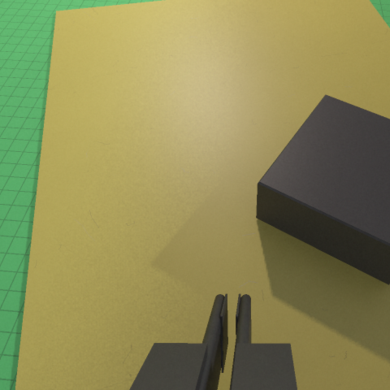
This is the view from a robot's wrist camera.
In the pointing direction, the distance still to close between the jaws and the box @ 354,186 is 4.5cm.
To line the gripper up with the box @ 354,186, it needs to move 5.2cm right.
